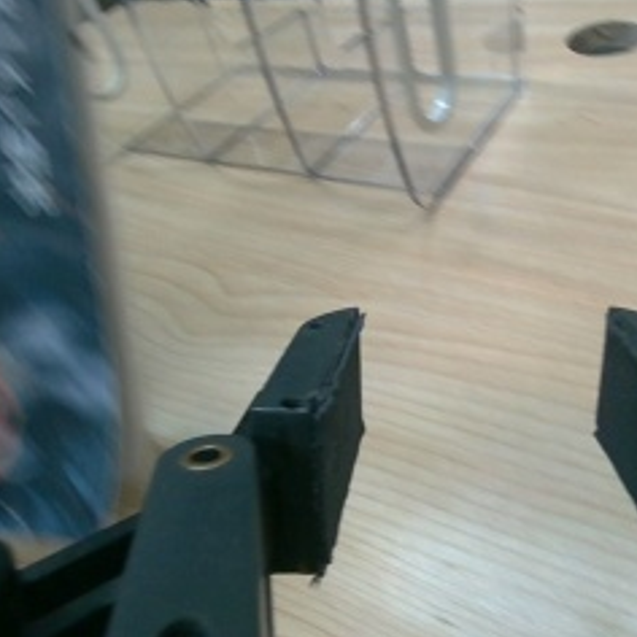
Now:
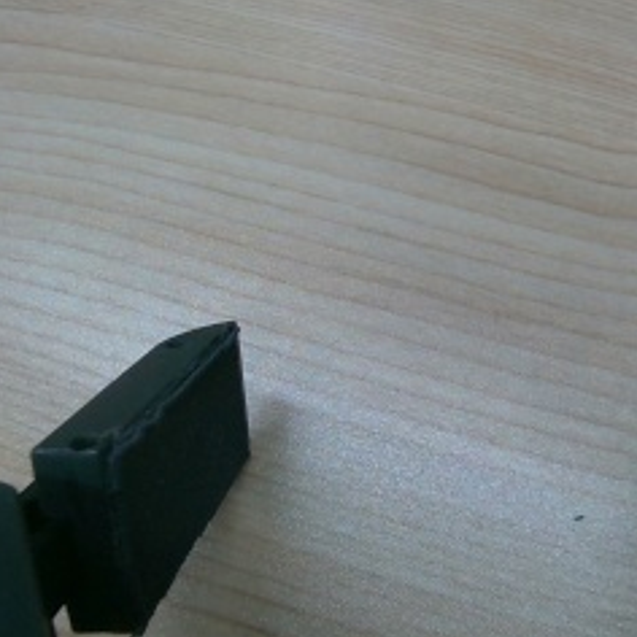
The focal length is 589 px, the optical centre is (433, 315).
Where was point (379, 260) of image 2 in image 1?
[576, 485]
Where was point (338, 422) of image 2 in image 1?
[556, 605]
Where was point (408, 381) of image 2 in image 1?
[603, 578]
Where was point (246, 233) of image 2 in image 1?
[484, 461]
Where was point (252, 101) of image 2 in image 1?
[480, 363]
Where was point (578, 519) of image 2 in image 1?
out of view
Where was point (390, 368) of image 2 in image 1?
[589, 567]
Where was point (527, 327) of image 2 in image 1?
out of view
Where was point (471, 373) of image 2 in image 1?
out of view
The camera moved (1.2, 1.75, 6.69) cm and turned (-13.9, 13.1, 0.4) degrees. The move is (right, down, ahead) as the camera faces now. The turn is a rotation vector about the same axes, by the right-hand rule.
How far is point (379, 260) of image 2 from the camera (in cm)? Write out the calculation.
In image 1: (576, 485)
Lens distortion: small
With the camera's turn undone = (576, 485) rotated by (13.9, -13.1, -0.4) degrees = (436, 334)
Parallax in y = 334 - 260 = 74 px
Pixels from centre = 334 - 315 = 19 px
Depth = (focal length · move down - pixels from centre · move ahead) / parallax = (589 · 1.75 - 19 · 6.69) / 74 = (1030.75 - 127.11) / 74 = 903.64 / 74 = 12.2 cm
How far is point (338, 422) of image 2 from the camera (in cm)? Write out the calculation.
In image 1: (556, 605)
Lens distortion: small
With the camera's turn undone = (556, 605) rotated by (13.9, -13.1, -0.4) degrees = (416, 439)
Parallax in x = 416 - 338 = 78 px
Pixels from centre = 416 - 433 = -17 px
Depth = (focal length · move right - pixels from centre · move ahead) / parallax = (589 · 1.2 - (-17) · 6.69) / 78 = (706.8 - (-113.73)) / 78 = 820.53 / 78 = 10.5 cm
